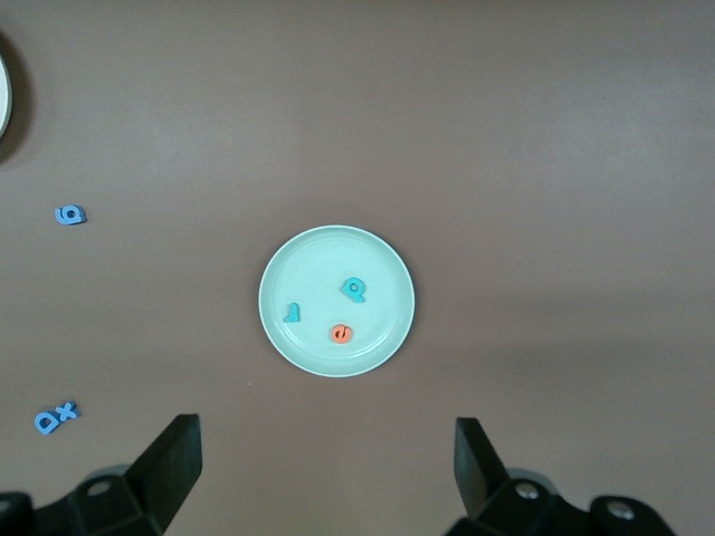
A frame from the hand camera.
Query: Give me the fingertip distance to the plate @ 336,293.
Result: 16.0 inches
